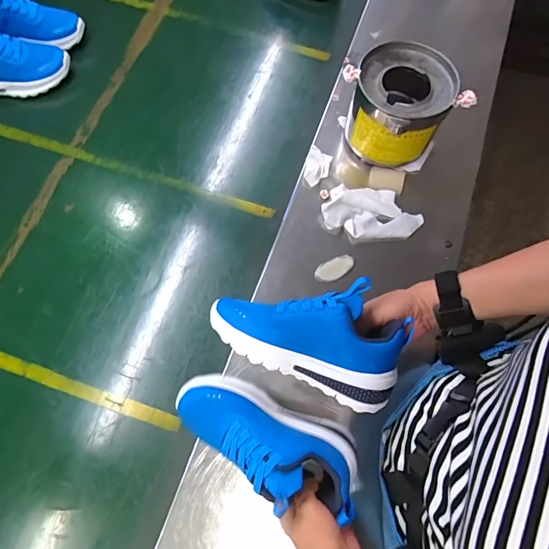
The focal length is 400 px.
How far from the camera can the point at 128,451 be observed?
0.511 m

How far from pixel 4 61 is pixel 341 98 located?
0.545 metres

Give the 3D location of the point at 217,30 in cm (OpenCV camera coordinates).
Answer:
(-10.8, -46.0, 77.7)

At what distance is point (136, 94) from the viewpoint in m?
0.698

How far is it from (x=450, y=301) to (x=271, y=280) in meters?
0.240

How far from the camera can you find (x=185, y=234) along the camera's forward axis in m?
0.629

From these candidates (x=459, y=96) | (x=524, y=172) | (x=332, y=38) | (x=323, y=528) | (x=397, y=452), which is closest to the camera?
(x=323, y=528)

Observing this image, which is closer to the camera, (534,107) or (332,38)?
(332,38)

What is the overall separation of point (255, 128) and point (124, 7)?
1.190 feet

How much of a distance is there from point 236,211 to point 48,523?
0.493 meters

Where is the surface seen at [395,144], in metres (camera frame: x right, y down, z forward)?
(0.175, -0.187, 0.584)

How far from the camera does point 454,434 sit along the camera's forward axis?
0.329 metres

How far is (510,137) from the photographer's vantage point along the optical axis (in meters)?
1.501

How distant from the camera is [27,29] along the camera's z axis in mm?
684

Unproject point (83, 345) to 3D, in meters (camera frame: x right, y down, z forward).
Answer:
(-0.270, 0.101, 0.557)

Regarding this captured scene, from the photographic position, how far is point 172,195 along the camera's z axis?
0.647 meters

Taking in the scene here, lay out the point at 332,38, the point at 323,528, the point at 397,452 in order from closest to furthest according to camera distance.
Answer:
the point at 323,528
the point at 397,452
the point at 332,38

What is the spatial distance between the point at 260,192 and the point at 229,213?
6.2 centimetres

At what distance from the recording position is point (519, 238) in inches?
54.67

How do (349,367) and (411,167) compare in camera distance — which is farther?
(411,167)

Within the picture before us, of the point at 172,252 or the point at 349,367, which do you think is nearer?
the point at 349,367

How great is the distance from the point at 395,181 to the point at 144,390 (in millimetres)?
484

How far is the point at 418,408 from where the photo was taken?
42.1cm
